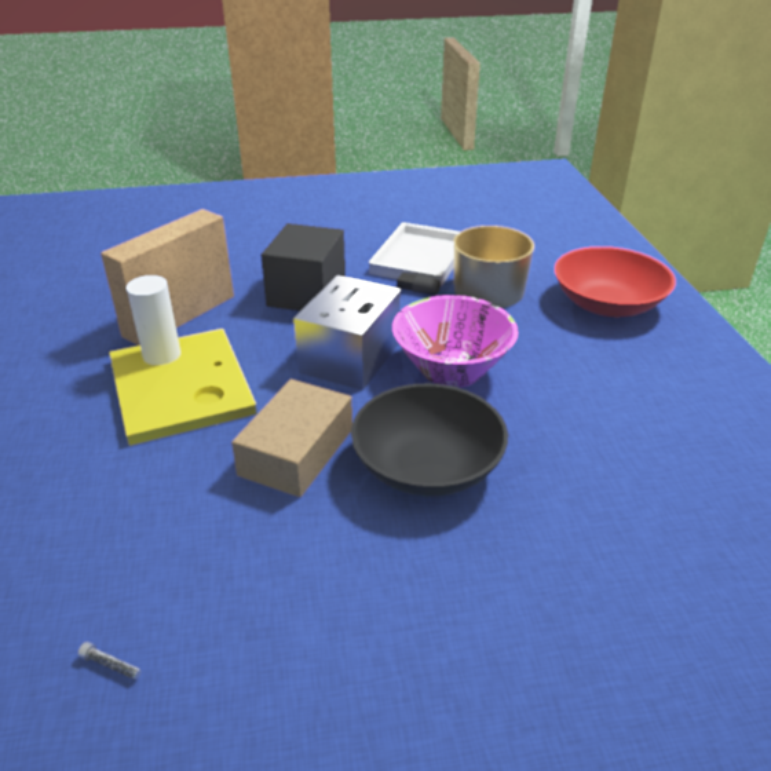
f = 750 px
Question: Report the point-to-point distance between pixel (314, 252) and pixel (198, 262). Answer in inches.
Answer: 4.2 inches

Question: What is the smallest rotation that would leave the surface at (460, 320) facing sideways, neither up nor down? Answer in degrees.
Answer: 31°

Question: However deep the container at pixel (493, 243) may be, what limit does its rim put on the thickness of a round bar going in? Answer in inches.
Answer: 2.9 inches

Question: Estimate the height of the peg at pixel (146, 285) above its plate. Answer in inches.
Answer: 2.7 inches

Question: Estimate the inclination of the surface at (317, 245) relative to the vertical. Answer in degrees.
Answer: 90°

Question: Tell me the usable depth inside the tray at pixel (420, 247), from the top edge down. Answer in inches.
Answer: 0.4 inches

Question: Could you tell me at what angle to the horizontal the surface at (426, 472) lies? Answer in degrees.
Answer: 0°

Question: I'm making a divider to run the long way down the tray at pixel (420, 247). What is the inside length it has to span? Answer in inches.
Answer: 3.7 inches

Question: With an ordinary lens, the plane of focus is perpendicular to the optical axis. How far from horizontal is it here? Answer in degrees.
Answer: 53°

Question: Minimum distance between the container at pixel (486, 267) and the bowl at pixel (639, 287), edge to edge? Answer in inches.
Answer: 0.9 inches

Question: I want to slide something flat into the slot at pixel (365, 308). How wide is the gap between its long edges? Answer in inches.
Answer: 0.4 inches

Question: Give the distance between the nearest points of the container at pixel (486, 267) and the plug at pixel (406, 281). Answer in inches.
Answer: 0.5 inches

